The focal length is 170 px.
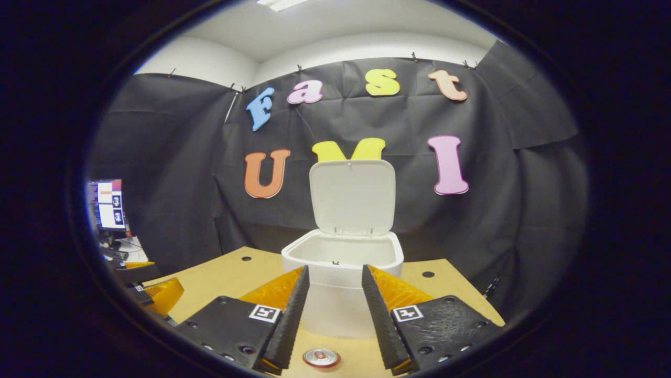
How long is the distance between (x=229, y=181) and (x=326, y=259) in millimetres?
844

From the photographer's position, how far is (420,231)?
664 mm

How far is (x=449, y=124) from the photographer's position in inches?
23.39

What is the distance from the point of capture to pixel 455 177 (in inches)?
23.25

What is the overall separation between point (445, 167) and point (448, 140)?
14.6 cm

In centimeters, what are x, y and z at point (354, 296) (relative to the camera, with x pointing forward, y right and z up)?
(21.6, 2.8, -18.0)

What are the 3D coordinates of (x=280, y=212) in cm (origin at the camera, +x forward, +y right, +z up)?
(82.4, -28.7, -10.6)

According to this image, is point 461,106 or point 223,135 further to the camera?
point 223,135

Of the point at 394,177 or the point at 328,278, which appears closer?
the point at 328,278

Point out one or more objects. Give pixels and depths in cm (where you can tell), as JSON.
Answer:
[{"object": "pop can", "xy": [321, 357]}, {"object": "bin", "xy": [343, 304], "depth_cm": 22.2}]

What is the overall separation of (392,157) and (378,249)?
1.611ft

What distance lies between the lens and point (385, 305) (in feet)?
0.23

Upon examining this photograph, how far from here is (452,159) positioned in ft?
1.95

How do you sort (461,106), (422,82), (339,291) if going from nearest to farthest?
(339,291)
(461,106)
(422,82)

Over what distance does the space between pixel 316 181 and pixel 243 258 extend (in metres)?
0.68

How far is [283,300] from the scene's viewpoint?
0.08 meters

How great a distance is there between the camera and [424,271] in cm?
58.6

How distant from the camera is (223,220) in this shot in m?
0.91
